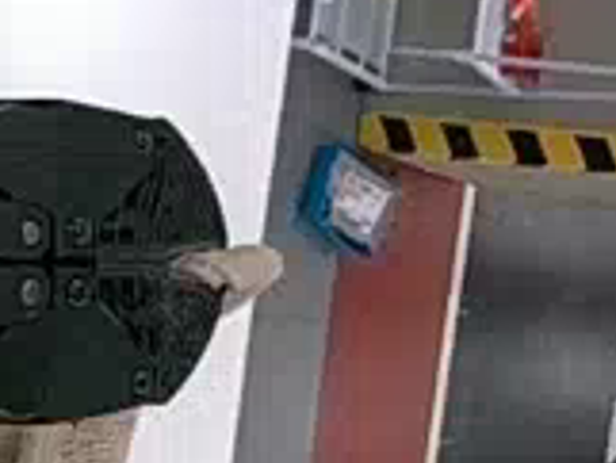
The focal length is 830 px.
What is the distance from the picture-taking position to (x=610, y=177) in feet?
6.806

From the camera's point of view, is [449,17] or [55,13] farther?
[449,17]

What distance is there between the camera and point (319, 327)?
7.793 feet

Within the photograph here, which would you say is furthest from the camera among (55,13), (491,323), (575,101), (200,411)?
(491,323)

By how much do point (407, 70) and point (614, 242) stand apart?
382.6cm

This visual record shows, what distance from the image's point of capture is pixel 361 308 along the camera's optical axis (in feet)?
8.546

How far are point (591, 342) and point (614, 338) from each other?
76.3 cm

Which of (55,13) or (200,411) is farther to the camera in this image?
(200,411)

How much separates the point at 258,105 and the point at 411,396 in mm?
2485

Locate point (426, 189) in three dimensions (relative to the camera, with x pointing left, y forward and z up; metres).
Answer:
(-0.420, 2.889, 0.148)

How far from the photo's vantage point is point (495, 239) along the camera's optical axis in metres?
3.502

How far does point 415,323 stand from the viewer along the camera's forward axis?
9.630 feet

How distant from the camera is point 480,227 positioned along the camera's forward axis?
3.342m

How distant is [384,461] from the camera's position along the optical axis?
9.341 feet

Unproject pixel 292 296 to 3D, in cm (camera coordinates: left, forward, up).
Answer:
(2.8, 223.6, -17.1)

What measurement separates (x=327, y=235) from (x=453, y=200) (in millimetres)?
988

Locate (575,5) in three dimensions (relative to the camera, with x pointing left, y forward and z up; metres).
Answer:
(-0.683, 2.049, 0.583)

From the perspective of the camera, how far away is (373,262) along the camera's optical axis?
103.60 inches

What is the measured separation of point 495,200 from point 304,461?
5.027ft

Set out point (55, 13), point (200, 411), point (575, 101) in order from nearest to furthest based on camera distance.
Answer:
point (55, 13), point (200, 411), point (575, 101)

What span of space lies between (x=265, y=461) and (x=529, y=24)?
1.309 m

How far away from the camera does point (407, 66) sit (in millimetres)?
2261
